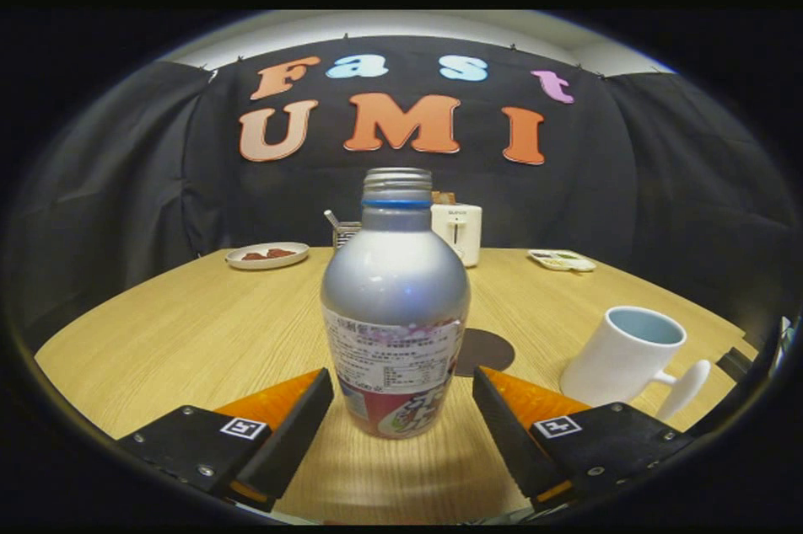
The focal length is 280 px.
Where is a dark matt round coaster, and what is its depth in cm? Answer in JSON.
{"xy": [486, 350], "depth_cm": 23.5}
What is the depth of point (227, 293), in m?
0.40
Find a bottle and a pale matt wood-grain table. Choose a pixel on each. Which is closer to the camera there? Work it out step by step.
Bottle: pixel (395, 311), depth ≈ 9.9 cm
Pale matt wood-grain table: pixel (186, 335), depth ≈ 26.6 cm
Depths: 9.9 < 26.6
Answer: bottle
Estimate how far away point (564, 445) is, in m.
0.06
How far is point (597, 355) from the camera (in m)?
0.14
